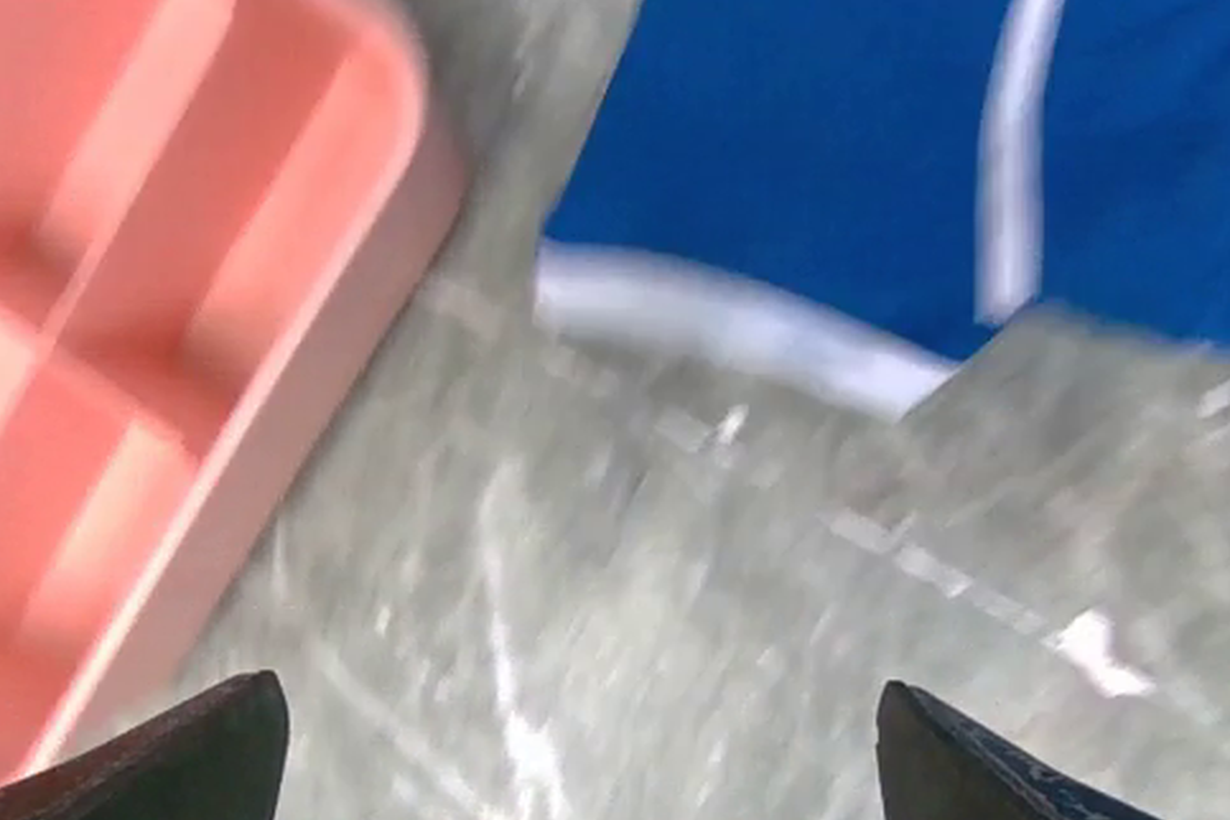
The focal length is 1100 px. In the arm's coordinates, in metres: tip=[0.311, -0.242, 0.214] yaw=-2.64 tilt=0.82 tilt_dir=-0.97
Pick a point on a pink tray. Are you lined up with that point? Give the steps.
Pink tray: pixel (1, 212)
Where the gripper would land if lowered straight down: (671, 587)
Gap right in the image ≈ -0.199 m
Gap up in the image ≈ 0.111 m
Image right, in the arm's axes = (cos(yaw), sin(yaw)) = (cos(-2.64), sin(-2.64)) = (-0.877, -0.481)
Image up, in the arm's axes = (-sin(yaw), cos(yaw)) = (0.481, -0.877)
Move = gap right · image right + gap up · image up = -0.199 · (-0.877, -0.481) + 0.111 · (0.481, -0.877) = (0.228, -0.002) m
Goal = tip + move = (0.311, -0.242) + (0.228, -0.002) = (0.539, -0.244) m
Distance to move = √(0.228² + (-0.002)²) = 0.228 m
Lined up (within 0.02 m)? 0.228 ≥ 0.02, so no
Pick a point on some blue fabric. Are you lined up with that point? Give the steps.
Blue fabric: pixel (780, 161)
Where the gripper would land if lowered straight down: (671, 587)
Gap right in the image ≈ 0.031 m
Gap up in the image ≈ 0.125 m
Image right, in the arm's axes = (cos(yaw), sin(yaw)) = (cos(-2.64), sin(-2.64)) = (-0.877, -0.481)
Image up, in the arm's axes = (-sin(yaw), cos(yaw)) = (0.481, -0.877)
Move = gap right · image right + gap up · image up = 0.031 · (-0.877, -0.481) + 0.125 · (0.481, -0.877) = (0.033, -0.125) m
Goal = tip + move = (0.311, -0.242) + (0.033, -0.125) = (0.344, -0.367) m
Distance to move = √(0.033² + (-0.125)²) = 0.129 m
Lined up (within 0.02 m)? 0.129 ≥ 0.02, so no
